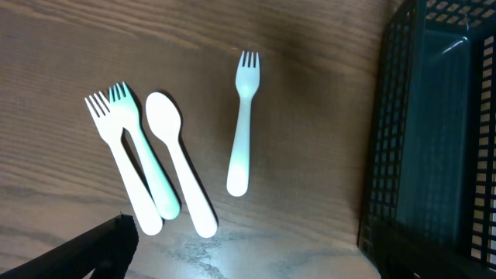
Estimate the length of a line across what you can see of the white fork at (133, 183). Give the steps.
True size ≈ 16.6 cm
Endpoints: (94, 94), (156, 233)
Apparent size = √((156 − 94)² + (233 − 94)²) = 152 px
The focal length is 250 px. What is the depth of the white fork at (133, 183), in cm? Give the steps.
Depth = focal length × true size / apparent size = 250 × 16.6 / 152 = 27.3 cm
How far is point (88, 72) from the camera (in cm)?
28.2
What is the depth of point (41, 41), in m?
0.287
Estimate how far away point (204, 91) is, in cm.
28.1
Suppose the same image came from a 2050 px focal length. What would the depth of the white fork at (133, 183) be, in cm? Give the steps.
Depth = focal length × true size / apparent size = 2050 × 16.6 / 152 = 223.9 cm
